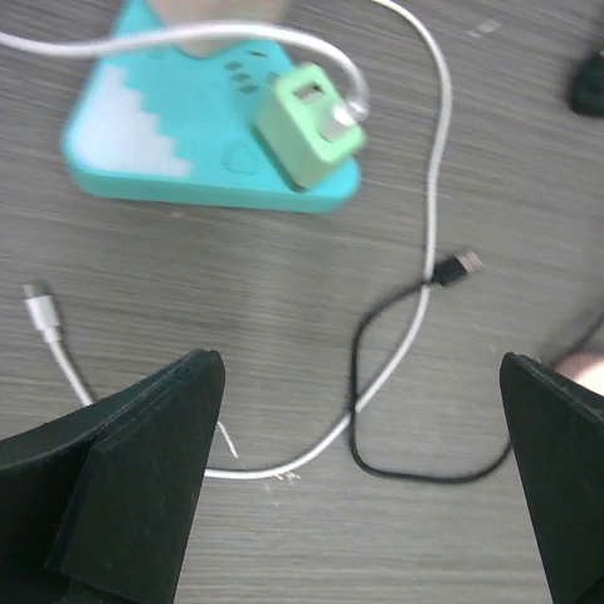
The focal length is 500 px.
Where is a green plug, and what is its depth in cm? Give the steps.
Pixel: (307, 118)
Opposite edges: (276, 81), (336, 167)
Apparent size = √((336 − 276)² + (167 − 81)²) = 105 px
Actual size ≈ 4.1 cm
Depth = focal length × actual size ÷ apparent size = 500 × 4.1 ÷ 105 = 19.5 cm
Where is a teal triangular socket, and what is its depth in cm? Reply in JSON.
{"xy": [238, 157], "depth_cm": 23.1}
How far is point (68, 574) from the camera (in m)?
0.073
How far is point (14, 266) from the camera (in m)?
0.241
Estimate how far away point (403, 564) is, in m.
0.301
